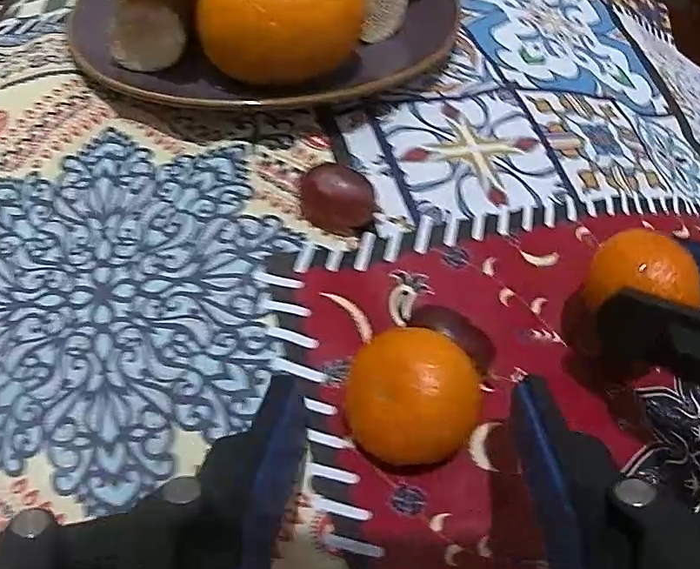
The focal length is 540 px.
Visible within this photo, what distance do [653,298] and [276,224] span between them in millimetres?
116

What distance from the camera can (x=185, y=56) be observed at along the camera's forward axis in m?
0.205

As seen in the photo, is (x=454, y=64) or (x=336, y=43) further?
(x=454, y=64)

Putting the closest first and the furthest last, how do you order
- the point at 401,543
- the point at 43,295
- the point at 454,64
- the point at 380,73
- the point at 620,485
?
1. the point at 620,485
2. the point at 401,543
3. the point at 43,295
4. the point at 380,73
5. the point at 454,64

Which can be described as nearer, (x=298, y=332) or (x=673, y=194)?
(x=298, y=332)

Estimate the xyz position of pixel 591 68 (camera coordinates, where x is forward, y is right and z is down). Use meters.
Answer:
(0.263, 0.135, -0.123)

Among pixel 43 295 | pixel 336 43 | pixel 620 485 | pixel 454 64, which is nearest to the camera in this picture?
pixel 620 485

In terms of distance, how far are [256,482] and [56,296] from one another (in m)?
0.104

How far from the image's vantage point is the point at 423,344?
0.127 meters

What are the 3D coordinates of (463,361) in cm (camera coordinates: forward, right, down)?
(12.7, 2.7, 1.9)

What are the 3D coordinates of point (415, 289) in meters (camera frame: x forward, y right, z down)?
(0.166, 0.020, 0.001)

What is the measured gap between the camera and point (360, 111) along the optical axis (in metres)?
0.209

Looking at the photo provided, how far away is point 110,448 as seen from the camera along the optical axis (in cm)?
12.7

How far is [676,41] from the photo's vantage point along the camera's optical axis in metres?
1.442

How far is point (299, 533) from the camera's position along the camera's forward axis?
0.391 ft

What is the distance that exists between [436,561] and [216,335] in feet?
0.280

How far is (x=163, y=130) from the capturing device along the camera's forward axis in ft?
0.630

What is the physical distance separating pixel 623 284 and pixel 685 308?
0.067 ft

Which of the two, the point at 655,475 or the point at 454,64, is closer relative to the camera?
the point at 655,475

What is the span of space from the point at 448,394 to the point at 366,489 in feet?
0.110

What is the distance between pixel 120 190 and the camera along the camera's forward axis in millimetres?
174

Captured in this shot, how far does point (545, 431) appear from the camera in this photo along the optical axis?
9.2 centimetres

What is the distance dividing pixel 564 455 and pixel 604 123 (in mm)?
192
